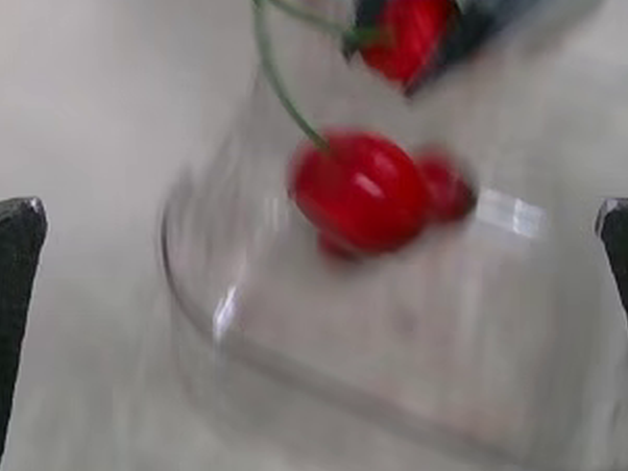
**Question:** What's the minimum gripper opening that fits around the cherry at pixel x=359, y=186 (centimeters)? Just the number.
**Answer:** 4.1

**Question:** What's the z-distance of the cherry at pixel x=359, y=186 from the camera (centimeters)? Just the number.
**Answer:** 27.4

